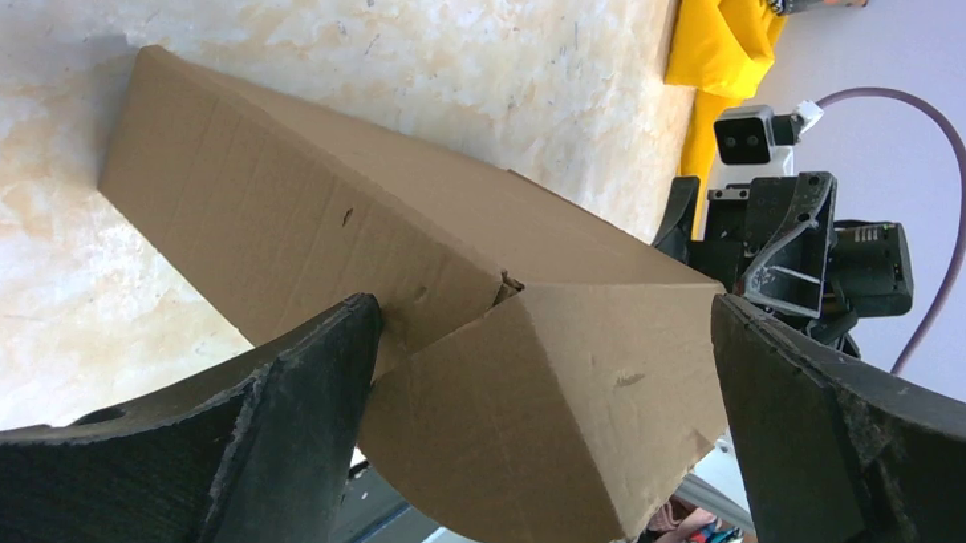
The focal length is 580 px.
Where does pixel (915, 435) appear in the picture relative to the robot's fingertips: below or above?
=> below
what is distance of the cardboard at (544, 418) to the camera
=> 129 millimeters
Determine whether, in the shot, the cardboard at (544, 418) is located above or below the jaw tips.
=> below
